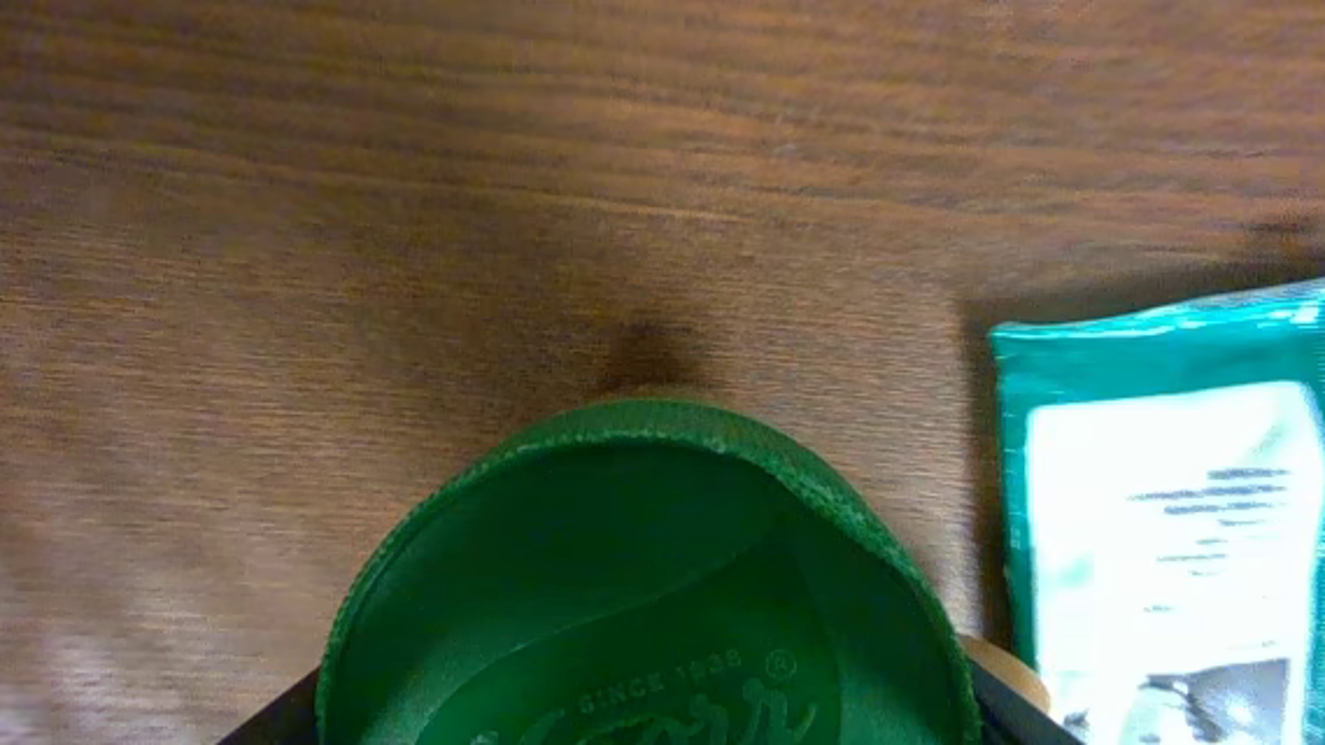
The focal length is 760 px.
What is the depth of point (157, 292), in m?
0.171
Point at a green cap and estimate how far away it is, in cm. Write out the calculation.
Pixel: (643, 655)
Edge pixels: (336, 620), (946, 617)
Apparent size = √((946 - 336)² + (620 - 617)²) = 610 px
True size ≈ 5.8 cm
Depth = focal length · true size / apparent size = 760 · 5.8 / 610 = 7.2 cm
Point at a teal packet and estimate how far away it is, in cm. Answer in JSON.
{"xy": [1198, 410], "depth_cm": 16.4}
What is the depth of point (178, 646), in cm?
18.4
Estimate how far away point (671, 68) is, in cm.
16.7
